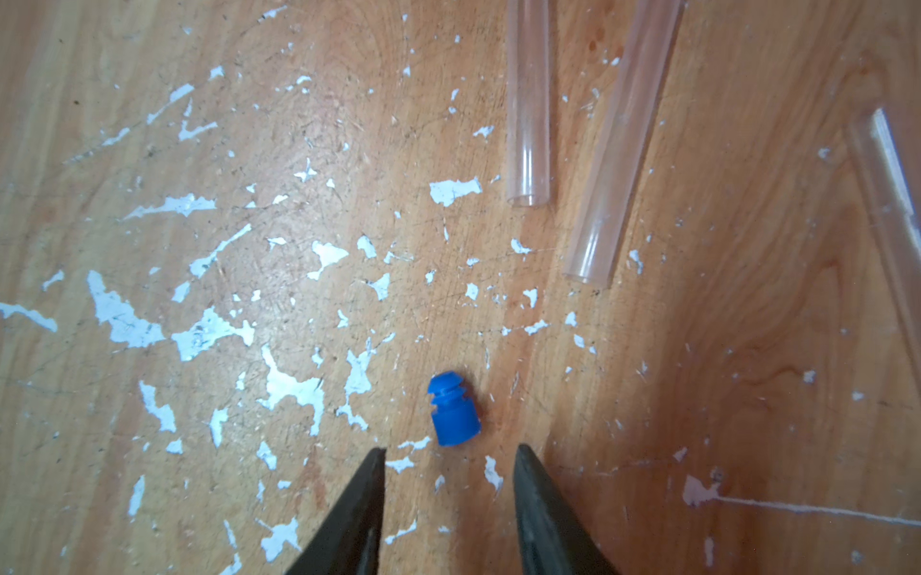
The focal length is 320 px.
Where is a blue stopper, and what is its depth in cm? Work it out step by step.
Location: (455, 418)
Opposite edges: (431, 414), (473, 401)
Apparent size = sqrt((473 - 431)^2 + (414 - 401)^2) = 44 px
Real size: about 1.5 cm
Depth = focal length * real size / apparent size = 320 * 1.5 / 44 = 10.9 cm
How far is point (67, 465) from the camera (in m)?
0.127
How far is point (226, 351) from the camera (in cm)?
12.7
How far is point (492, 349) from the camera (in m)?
0.125
